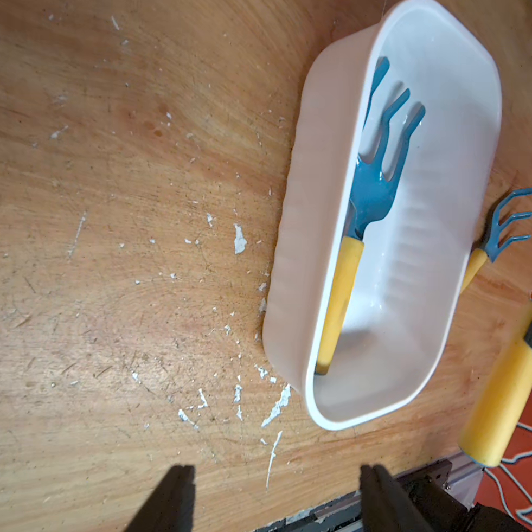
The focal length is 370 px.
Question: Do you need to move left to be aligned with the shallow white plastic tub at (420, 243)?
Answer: No.

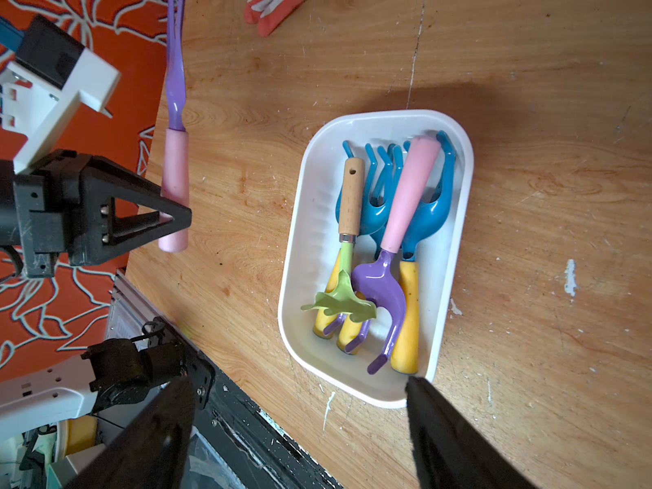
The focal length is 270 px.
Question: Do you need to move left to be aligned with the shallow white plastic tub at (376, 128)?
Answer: No.

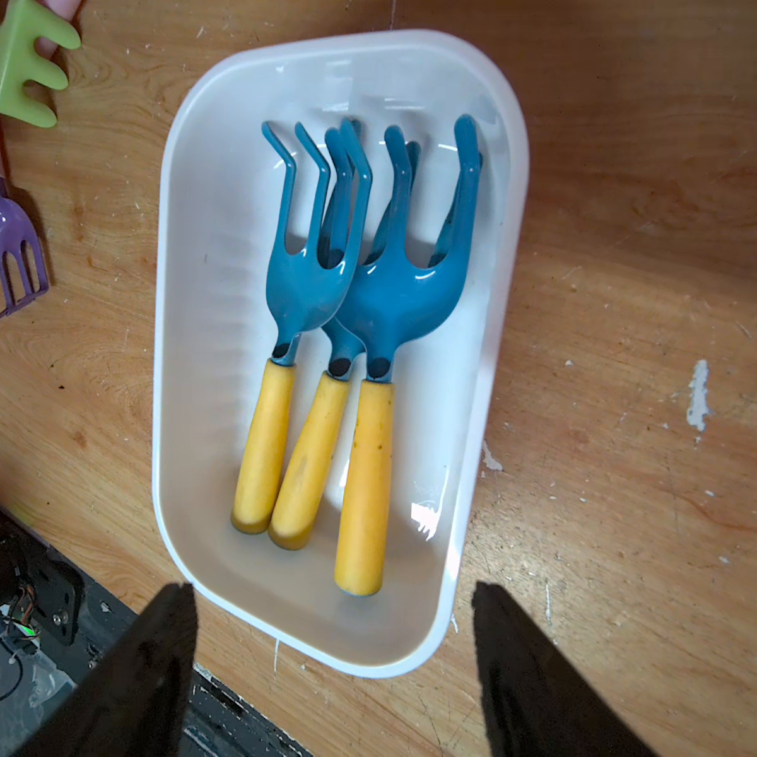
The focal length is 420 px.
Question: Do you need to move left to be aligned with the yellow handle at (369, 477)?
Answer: No.

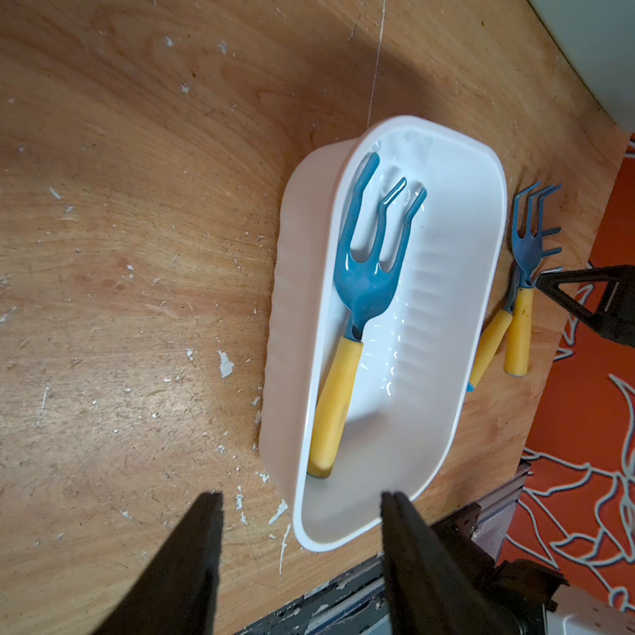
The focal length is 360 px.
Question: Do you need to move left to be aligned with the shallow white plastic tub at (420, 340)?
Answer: No.

